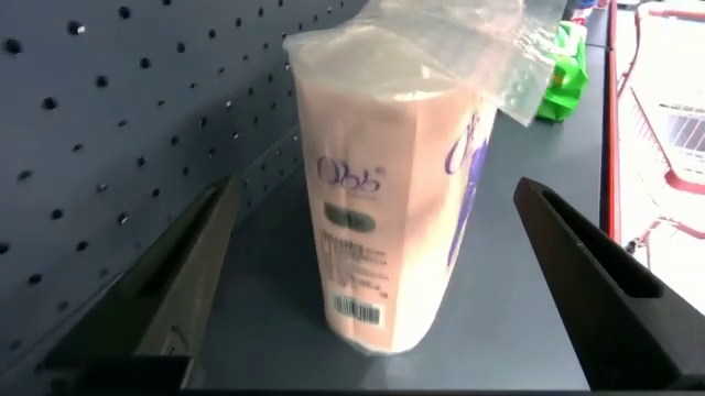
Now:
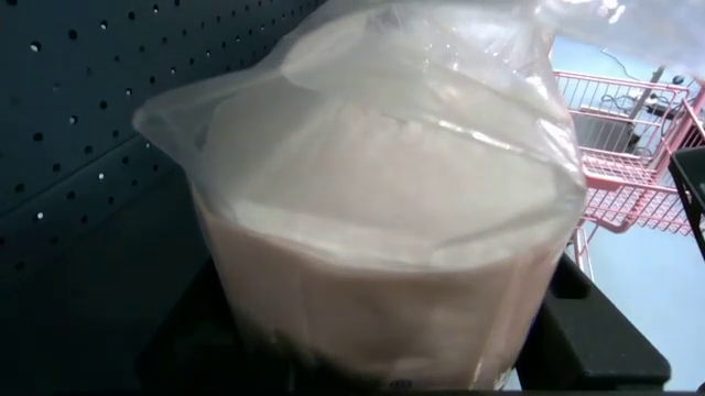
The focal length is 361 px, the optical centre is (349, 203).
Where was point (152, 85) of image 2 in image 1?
hidden
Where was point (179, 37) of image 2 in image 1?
hidden
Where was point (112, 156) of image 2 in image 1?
[272, 149]
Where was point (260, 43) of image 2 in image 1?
hidden
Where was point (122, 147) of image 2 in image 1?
[278, 141]
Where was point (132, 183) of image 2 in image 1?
[279, 172]
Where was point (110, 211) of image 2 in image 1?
[263, 198]
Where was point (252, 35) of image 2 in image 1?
hidden
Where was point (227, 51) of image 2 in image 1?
hidden
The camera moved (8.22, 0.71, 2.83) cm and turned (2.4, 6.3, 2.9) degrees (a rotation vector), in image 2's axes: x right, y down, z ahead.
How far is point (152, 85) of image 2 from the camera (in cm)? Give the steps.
Match in image 1: hidden, so can't triangulate
Estimated depth: about 30.3 cm
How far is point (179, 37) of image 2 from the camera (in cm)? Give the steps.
Match in image 1: hidden, so can't triangulate
Estimated depth: about 32.2 cm
